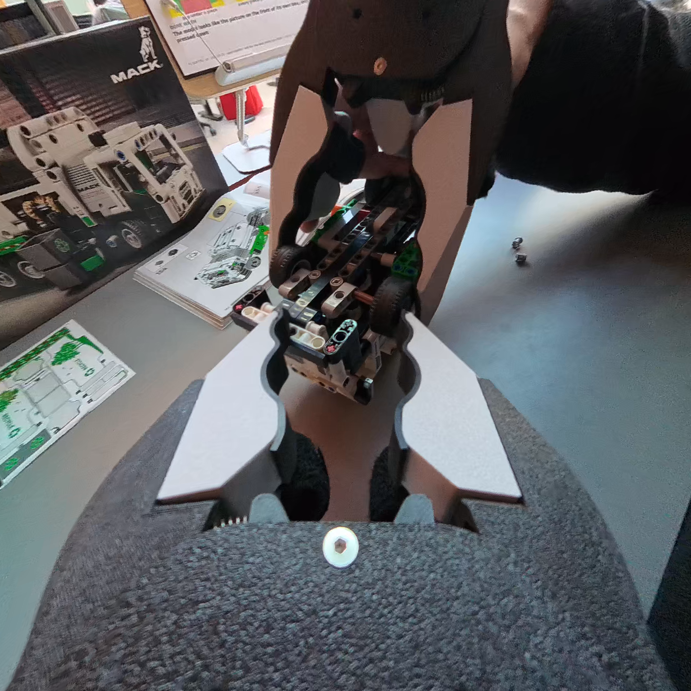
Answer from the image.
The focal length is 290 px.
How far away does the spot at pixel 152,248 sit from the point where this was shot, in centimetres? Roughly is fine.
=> ~38 cm
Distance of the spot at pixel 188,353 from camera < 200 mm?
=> no
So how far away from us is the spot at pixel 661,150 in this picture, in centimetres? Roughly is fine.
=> ~22 cm
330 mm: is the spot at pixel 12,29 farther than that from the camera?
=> yes
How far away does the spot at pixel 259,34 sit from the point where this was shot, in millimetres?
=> ~392 mm
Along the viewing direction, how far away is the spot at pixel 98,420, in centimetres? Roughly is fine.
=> ~24 cm
